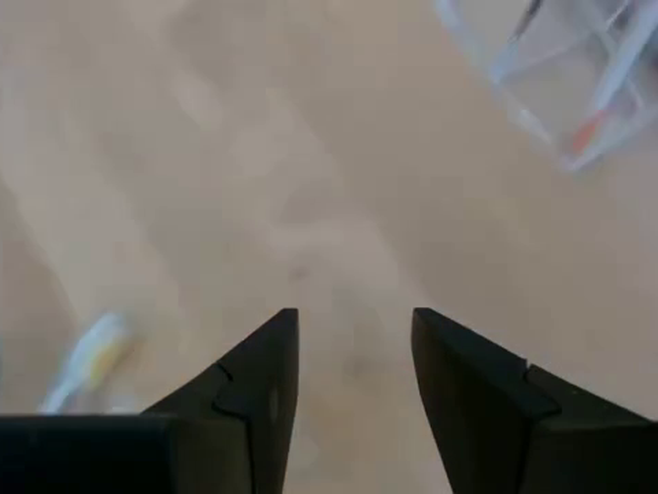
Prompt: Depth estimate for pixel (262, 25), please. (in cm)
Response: 22.2 centimetres

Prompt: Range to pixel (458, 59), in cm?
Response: 21.7 centimetres

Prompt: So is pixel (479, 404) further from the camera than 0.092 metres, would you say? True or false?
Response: false

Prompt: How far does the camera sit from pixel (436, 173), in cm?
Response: 20.7 centimetres

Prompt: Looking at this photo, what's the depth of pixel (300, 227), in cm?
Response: 20.3 centimetres

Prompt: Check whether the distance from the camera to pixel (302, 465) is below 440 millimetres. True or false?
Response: true

